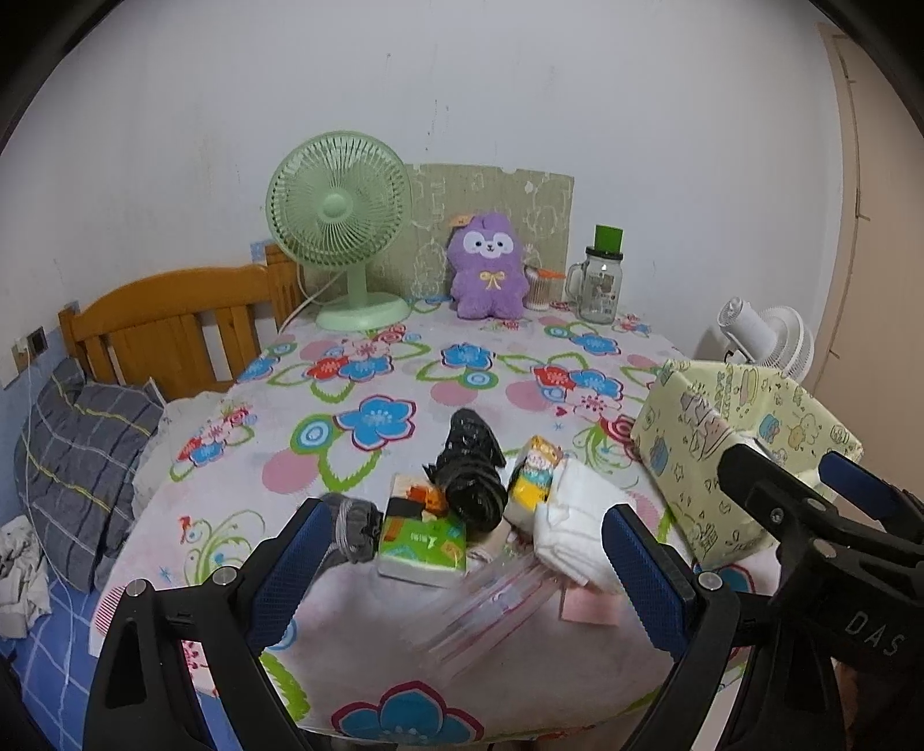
Between the green lid and the green desk fan, the object deeper in the scene is the green lid.
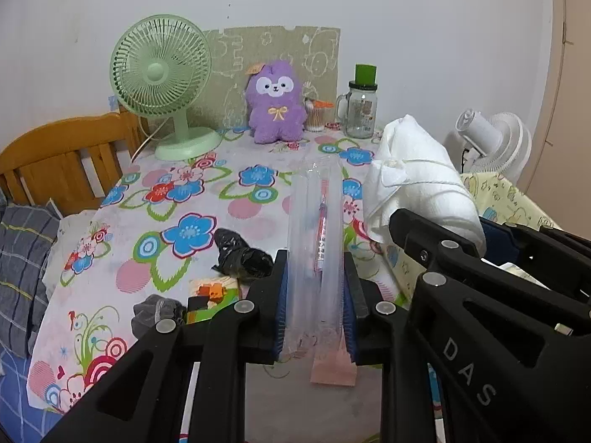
Between the green desk fan and the cotton-swab tub, the object deeper in the scene is the cotton-swab tub.
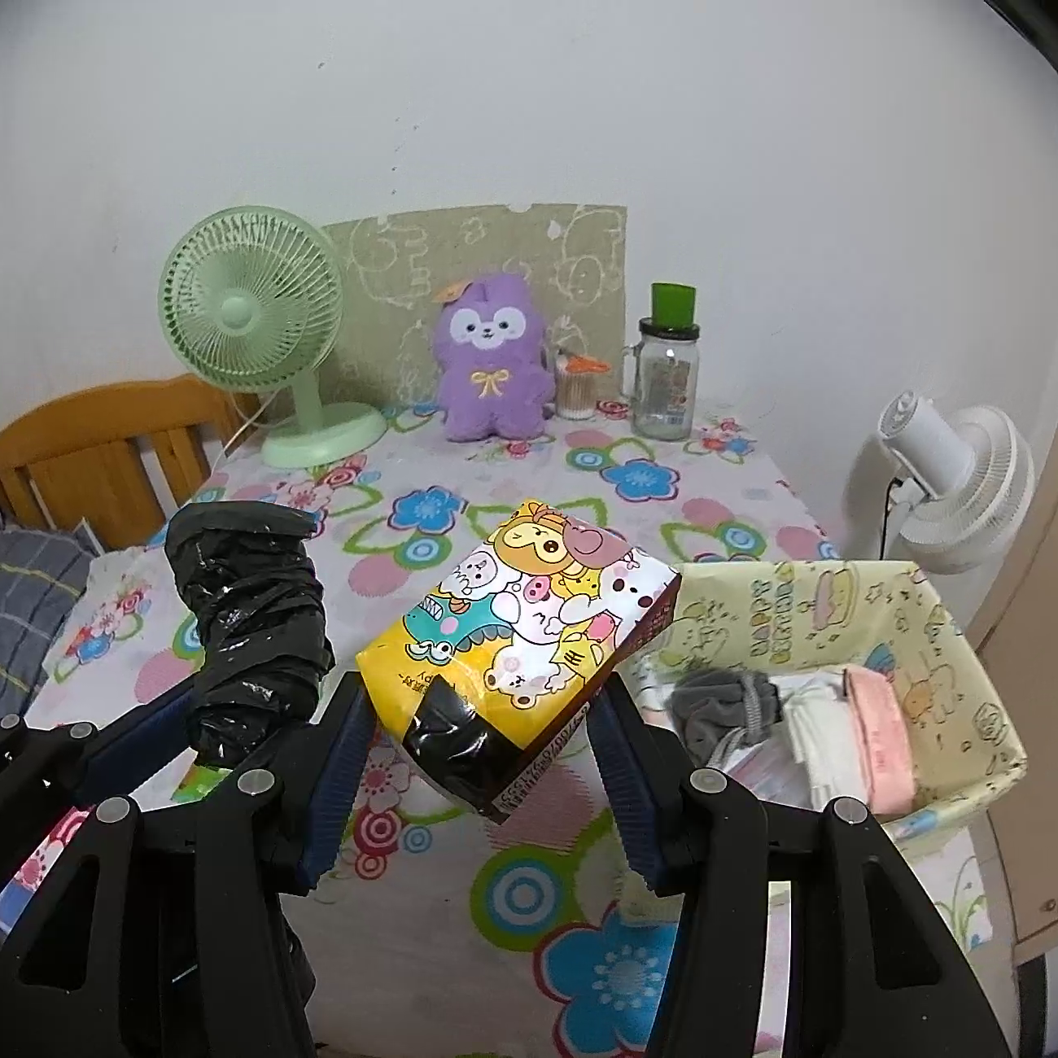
Between the green desk fan and the yellow cartoon-printed soft pack, the object deeper in the scene is the green desk fan.
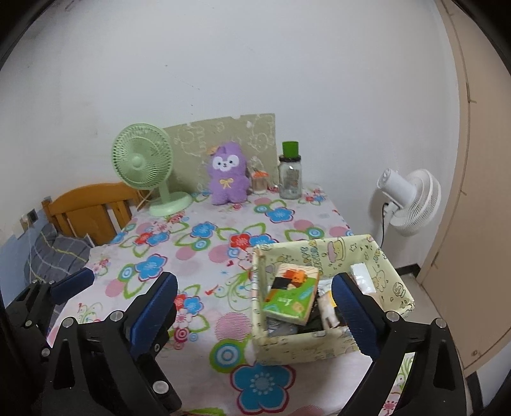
Between the purple plush toy and the green tissue pack, the object deeper in the scene is the purple plush toy.
